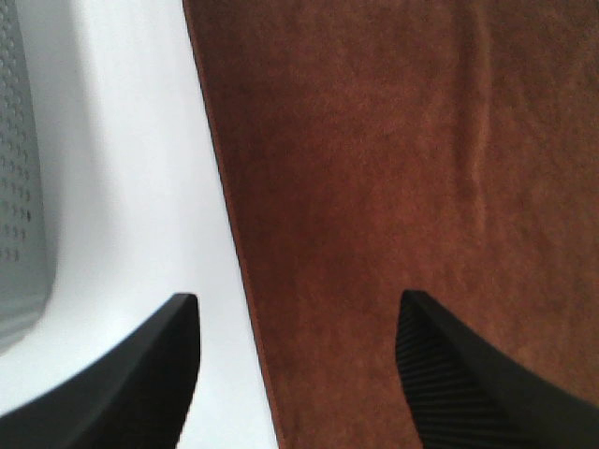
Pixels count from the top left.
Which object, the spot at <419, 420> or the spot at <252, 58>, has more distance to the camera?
The spot at <252, 58>.
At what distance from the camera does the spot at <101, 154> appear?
I'd estimate 11.5 in.
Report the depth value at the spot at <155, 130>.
Around 11.9 in.
